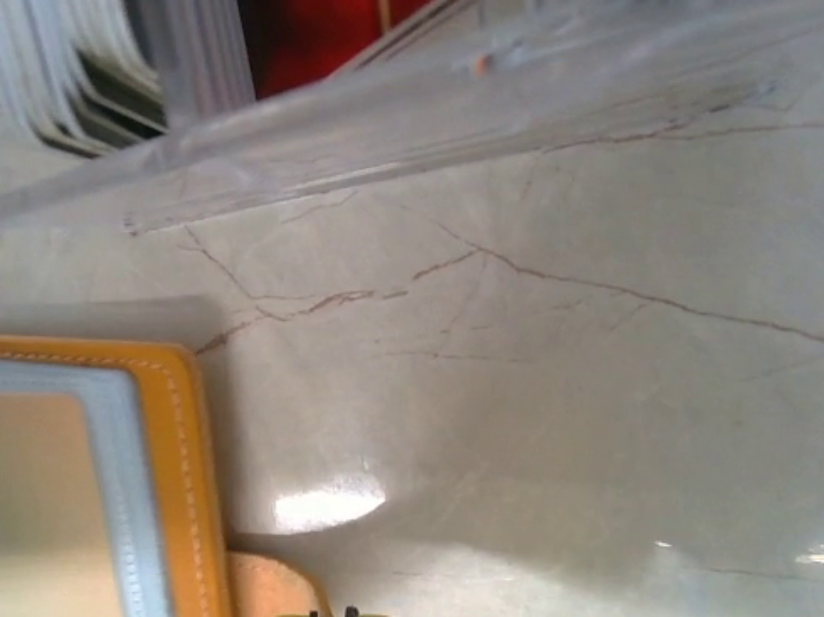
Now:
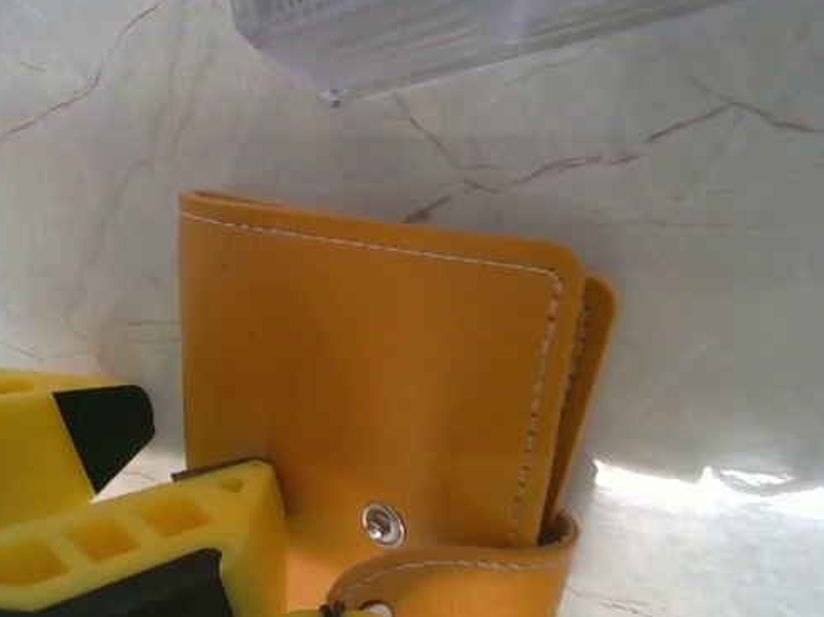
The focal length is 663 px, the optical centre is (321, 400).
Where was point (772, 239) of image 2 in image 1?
[529, 371]
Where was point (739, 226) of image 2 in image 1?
[499, 358]
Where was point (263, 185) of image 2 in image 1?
[73, 307]
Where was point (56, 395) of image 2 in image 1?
moved
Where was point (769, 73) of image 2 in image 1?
[505, 224]
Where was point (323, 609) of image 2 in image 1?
on the gripper
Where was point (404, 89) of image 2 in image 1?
[194, 223]
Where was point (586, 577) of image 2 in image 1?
out of view
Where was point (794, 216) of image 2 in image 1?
[544, 351]
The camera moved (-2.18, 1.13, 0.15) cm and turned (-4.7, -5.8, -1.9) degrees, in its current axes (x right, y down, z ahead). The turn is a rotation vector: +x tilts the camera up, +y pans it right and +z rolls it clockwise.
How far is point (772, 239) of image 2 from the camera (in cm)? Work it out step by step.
Match in image 1: (529, 371)
Lens distortion: small
Corrected for the turn = (529, 371) rotated by (4.7, 5.8, 1.9) degrees = (609, 322)
Shift in x = 609 - 772 = -163 px
Pixels from centre = 609 - 321 = 288 px
Depth = (focal length * move right - pixels from centre * move ahead) / shift = (663 * (-2.18) - 288 * 0.15) / (-163) = (-1445.34 - 43.2) / (-163) = -1488.54 / (-163) = 9.1 cm
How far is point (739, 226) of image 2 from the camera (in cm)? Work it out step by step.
Match in image 1: (499, 358)
Lens distortion: small
Corrected for the turn = (499, 358) rotated by (4.7, 5.8, 1.9) degrees = (577, 308)
Shift in x = 577 - 739 = -162 px
Pixels from centre = 577 - 321 = 256 px
Depth = (focal length * move right - pixels from centre * move ahead) / shift = (663 * (-2.18) - 256 * 0.15) / (-162) = (-1445.34 - 38.4) / (-162) = -1483.74 / (-162) = 9.2 cm
